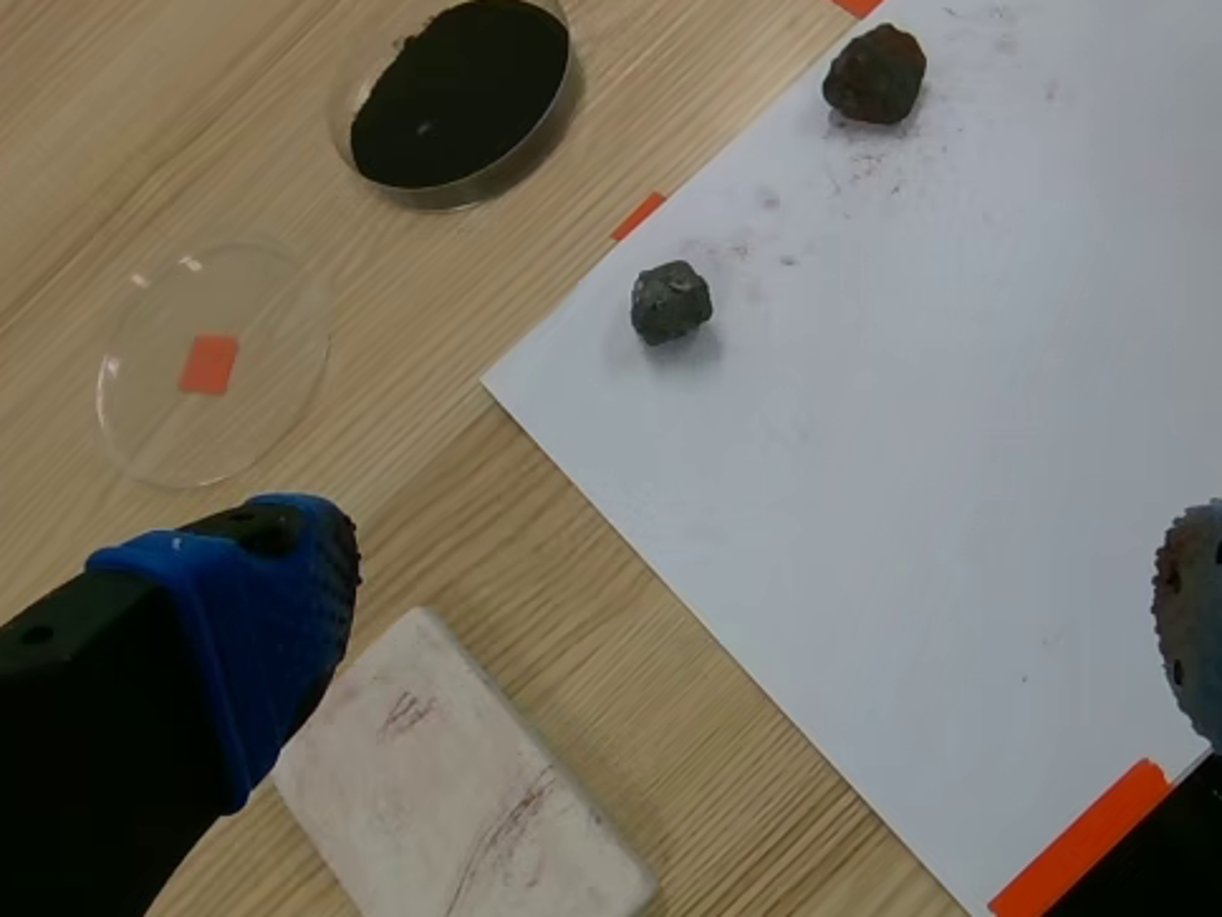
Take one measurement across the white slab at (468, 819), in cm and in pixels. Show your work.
Actual size ≈ 6.2 cm
Endpoints: (361, 911), (546, 753)
Size in the image = √((546 - 361)² + (911 - 753)²) = 243 px
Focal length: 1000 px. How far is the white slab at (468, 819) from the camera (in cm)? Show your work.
Depth = focal length × actual size / size in the image = 1000 × 6.2 / 243 = 25.5 cm
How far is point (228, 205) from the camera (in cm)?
35.6
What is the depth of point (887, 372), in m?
0.270
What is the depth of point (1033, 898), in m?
0.224
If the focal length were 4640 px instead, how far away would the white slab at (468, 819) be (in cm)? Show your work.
Depth = focal length × actual size / size in the image = 4640 × 6.2 / 243 = 118.4 cm
